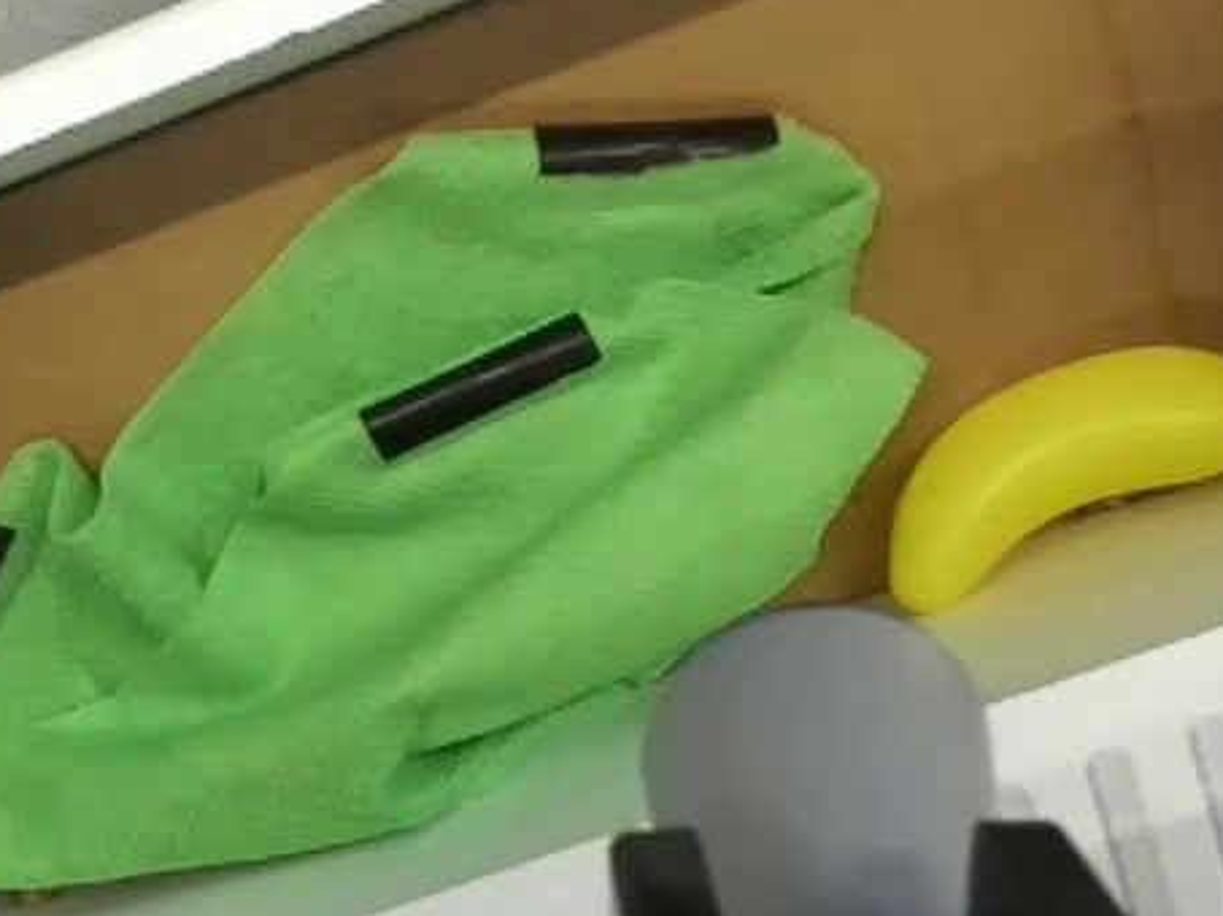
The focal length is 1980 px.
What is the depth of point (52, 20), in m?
0.876
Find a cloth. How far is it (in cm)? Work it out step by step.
Pixel: (303, 620)
Endpoints: (243, 299), (540, 741)
Size in pixels = √((540 - 243)² + (741 - 299)²) = 533 px
True size ≈ 11.6 cm
Depth = focal length × true size / size in pixels = 1980 × 11.6 / 533 = 43.1 cm
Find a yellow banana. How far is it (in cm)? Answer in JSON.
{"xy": [1143, 417], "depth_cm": 41.6}
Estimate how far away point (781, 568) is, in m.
0.414
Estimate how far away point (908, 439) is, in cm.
44.1
